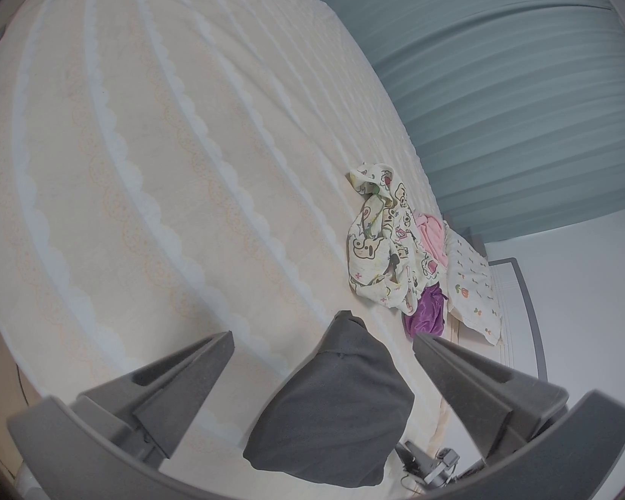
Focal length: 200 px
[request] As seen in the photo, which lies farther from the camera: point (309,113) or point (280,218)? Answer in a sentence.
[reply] Point (309,113) is more distant.
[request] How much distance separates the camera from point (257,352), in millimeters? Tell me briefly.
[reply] 160 millimeters.
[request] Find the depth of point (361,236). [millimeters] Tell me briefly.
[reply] 282 millimeters.
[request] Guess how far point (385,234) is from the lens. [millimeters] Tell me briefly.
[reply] 298 millimeters, roughly.
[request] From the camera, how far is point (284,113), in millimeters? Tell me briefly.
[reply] Roughly 234 millimeters from the viewpoint.
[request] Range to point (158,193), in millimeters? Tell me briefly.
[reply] Somewhere near 124 millimeters.
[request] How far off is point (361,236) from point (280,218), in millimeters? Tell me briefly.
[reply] approx 132 millimeters
